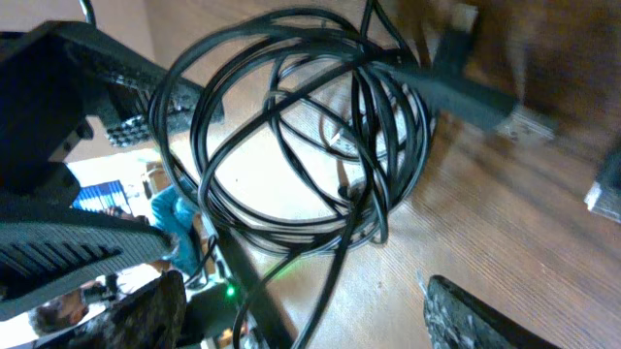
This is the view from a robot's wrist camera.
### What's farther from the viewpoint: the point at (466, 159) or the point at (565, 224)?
the point at (466, 159)

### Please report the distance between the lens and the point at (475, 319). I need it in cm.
roughly 6.7 cm

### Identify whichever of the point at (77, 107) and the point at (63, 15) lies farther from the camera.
the point at (63, 15)

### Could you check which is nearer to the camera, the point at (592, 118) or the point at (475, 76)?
the point at (592, 118)

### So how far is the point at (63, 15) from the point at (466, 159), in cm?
roughly 78.1 cm

